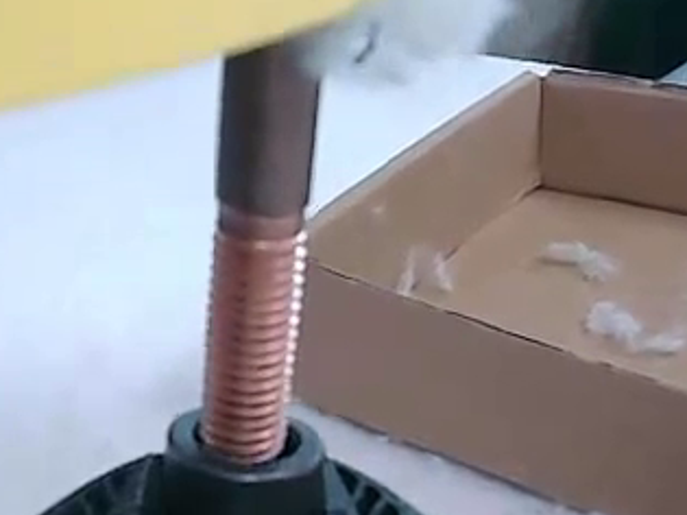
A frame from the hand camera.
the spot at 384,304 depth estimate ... 8.7 in.
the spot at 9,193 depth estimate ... 14.4 in.
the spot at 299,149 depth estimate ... 4.2 in.
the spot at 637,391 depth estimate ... 7.6 in.
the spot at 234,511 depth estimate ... 4.5 in.
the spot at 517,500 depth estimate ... 8.5 in.
